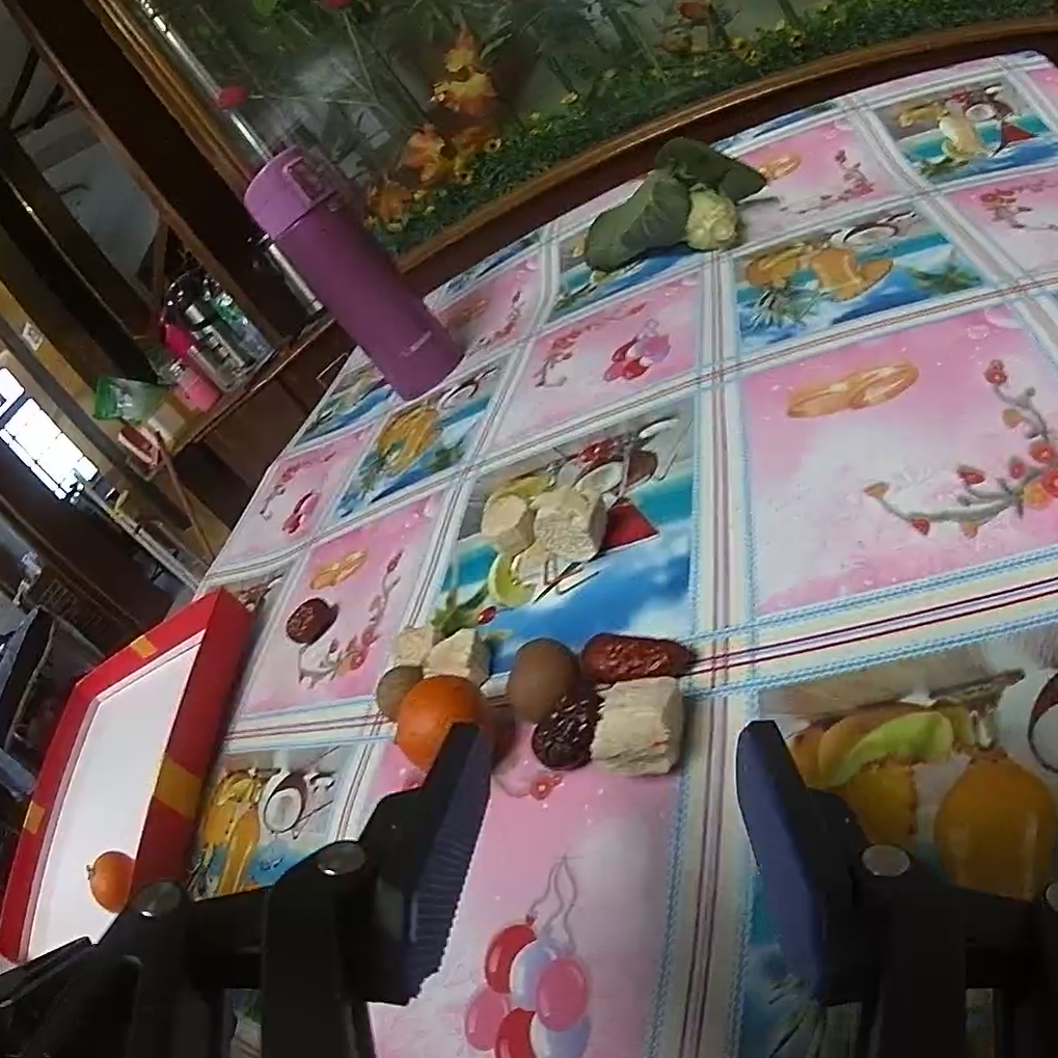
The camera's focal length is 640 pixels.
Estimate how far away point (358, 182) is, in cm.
119.9
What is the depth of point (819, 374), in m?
0.244
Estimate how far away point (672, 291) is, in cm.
37.2
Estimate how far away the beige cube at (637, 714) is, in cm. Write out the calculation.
True span ≈ 2.5 cm
Edges: (637, 680), (637, 776)
Span in the image = 776 - 680 = 96 px
Distance = focal length × true span / span in the image = 640 × 2.5 / 96 = 16.7 cm
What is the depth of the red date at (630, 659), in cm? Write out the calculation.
True span ≈ 3.4 cm
Edges: (580, 659), (695, 659)
Span in the image = 695 - 580 = 115 px
Distance = focal length × true span / span in the image = 640 × 3.4 / 115 = 18.9 cm
